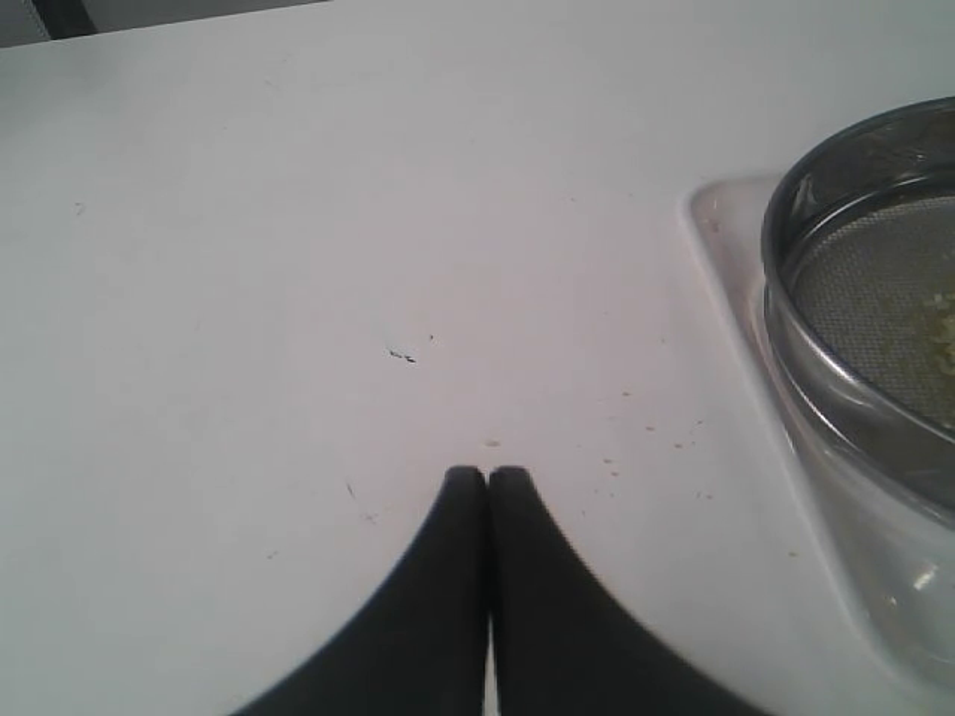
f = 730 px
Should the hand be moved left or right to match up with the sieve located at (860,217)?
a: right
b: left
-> a: right
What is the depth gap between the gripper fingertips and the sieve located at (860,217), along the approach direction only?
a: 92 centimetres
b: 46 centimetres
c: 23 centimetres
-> c: 23 centimetres
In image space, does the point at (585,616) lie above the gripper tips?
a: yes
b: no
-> b: no
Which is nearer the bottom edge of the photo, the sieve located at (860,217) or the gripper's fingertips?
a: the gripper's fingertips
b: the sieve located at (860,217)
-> a: the gripper's fingertips
